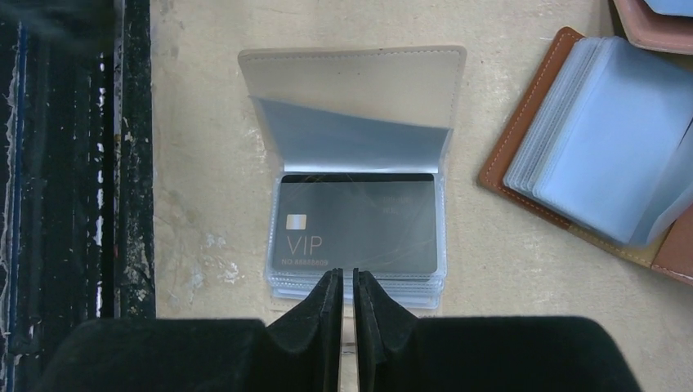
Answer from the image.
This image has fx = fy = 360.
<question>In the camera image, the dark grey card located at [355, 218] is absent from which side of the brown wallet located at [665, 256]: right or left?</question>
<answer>Right</answer>
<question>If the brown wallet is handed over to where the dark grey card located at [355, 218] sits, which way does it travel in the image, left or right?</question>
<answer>Left</answer>
